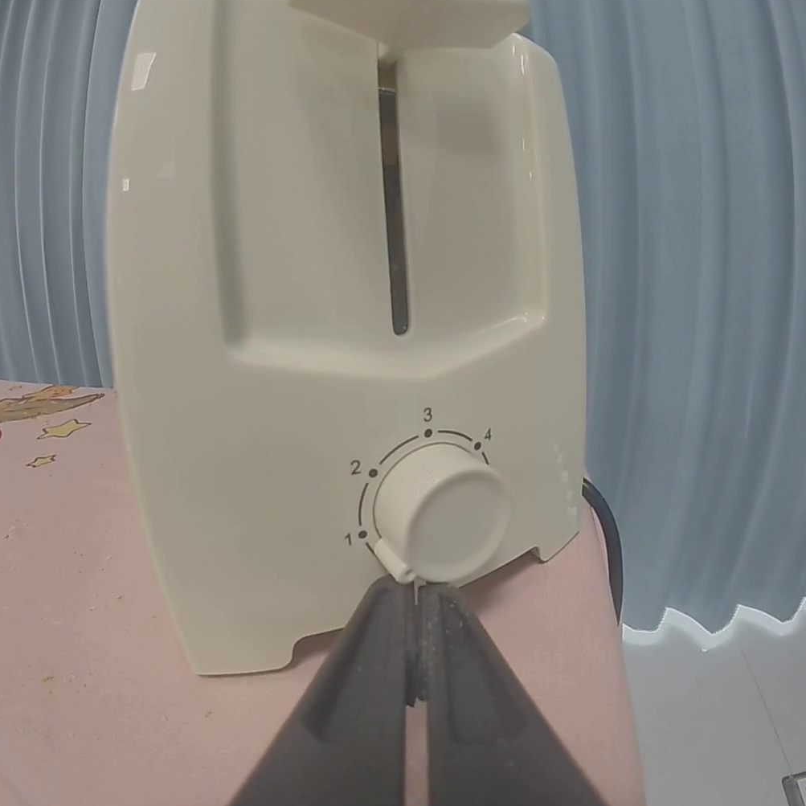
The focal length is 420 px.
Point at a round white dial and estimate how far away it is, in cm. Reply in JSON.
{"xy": [439, 510], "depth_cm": 8.2}
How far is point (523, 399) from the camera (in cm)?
10.5
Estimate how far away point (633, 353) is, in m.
0.728
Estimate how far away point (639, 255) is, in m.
0.671
